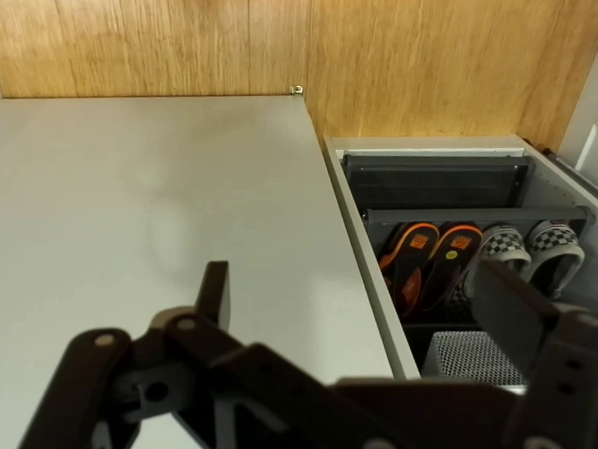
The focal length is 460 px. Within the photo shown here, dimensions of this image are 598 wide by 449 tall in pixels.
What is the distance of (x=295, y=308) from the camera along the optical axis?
0.499m

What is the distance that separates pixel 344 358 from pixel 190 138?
0.585 m

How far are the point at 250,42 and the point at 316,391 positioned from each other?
1.036m

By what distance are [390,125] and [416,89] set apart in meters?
0.101

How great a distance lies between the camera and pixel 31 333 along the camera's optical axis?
0.451 m

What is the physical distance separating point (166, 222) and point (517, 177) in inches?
34.76

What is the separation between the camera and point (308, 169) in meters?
0.789

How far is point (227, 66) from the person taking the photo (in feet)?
3.419

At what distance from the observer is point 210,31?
99.6 cm

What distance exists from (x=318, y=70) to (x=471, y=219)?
0.483 m

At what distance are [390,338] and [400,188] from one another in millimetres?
595

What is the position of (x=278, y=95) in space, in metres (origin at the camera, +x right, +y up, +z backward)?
(-0.050, 0.309, -1.094)

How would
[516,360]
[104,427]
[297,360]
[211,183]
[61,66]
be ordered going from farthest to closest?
[61,66] > [211,183] > [297,360] > [516,360] > [104,427]

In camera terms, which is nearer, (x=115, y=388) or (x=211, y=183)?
(x=115, y=388)

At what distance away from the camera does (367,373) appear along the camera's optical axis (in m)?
0.439

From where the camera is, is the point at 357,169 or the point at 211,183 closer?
the point at 211,183

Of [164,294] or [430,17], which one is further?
[430,17]

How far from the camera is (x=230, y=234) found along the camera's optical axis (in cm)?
61.9

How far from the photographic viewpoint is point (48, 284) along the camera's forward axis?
513 millimetres

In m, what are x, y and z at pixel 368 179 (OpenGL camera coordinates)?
(0.165, 0.108, -1.111)

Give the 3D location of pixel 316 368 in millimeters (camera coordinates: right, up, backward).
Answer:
(16, -136, -433)

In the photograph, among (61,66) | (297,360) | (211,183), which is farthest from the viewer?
(61,66)

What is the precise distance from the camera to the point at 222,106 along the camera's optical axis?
102.7cm
